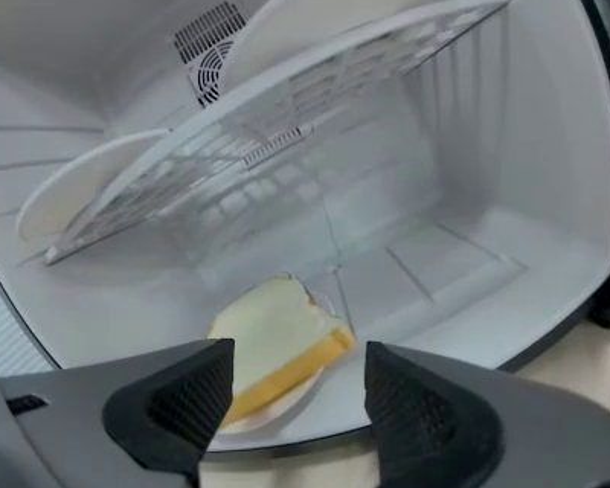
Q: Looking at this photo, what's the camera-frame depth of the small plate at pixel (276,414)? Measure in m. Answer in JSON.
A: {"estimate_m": 0.13}
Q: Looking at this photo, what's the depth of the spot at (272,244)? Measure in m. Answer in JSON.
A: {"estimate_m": 0.29}
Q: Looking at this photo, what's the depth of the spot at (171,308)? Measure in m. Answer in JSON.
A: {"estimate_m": 0.23}
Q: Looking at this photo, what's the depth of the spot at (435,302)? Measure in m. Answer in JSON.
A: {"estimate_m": 0.15}
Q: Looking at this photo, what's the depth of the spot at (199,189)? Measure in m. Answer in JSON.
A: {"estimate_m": 0.27}
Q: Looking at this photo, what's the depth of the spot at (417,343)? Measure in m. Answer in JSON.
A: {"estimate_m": 0.13}
